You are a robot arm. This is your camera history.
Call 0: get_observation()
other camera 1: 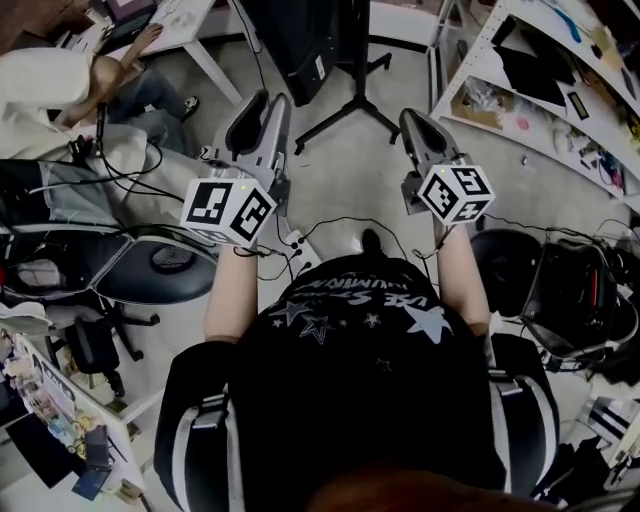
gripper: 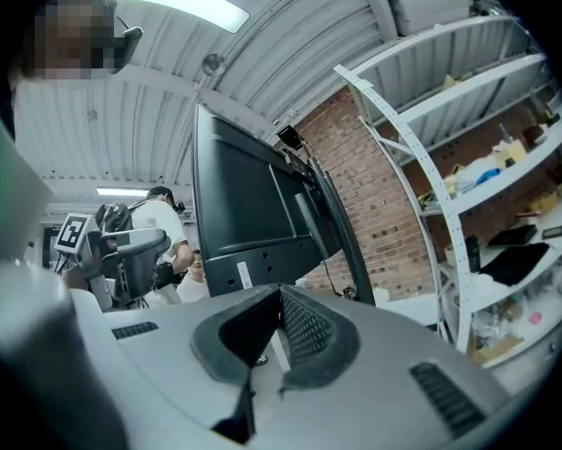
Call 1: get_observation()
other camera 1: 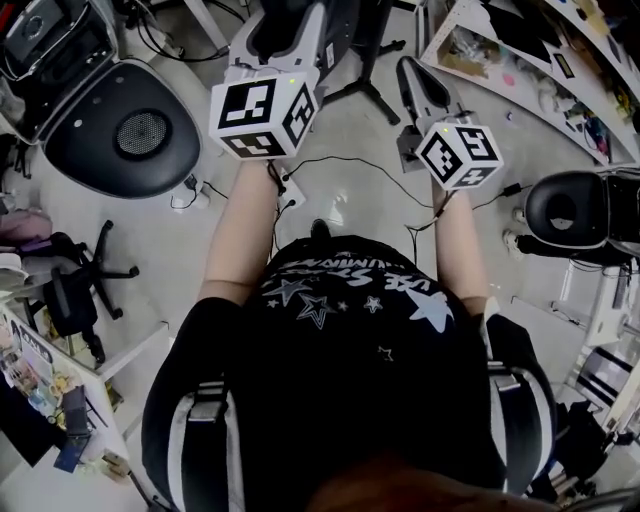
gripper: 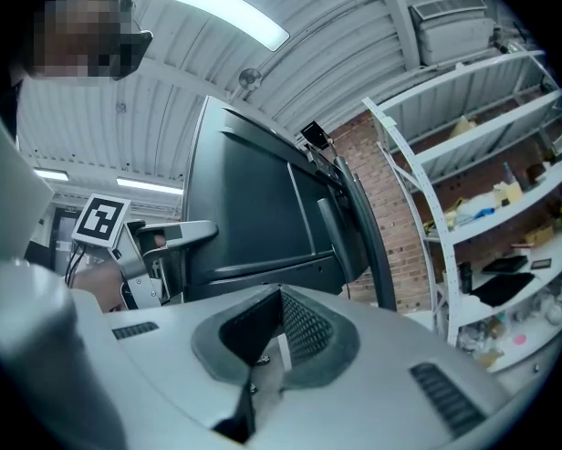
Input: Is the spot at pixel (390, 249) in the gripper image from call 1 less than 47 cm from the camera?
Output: No
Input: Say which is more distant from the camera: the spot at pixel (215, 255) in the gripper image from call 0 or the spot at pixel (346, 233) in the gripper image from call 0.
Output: The spot at pixel (346, 233) in the gripper image from call 0
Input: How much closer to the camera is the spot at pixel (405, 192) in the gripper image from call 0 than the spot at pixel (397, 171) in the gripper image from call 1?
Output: 12.9 cm
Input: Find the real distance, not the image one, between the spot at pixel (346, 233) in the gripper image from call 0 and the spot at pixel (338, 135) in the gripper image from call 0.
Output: 113.5 cm
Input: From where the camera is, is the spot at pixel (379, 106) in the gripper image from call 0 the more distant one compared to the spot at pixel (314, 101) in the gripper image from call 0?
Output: No
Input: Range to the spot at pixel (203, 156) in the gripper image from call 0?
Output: 29.8 cm
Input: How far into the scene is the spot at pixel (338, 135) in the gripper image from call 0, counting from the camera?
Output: 116.7 cm
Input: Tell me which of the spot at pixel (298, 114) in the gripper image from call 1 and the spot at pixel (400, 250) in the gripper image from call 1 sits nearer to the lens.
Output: The spot at pixel (400, 250) in the gripper image from call 1
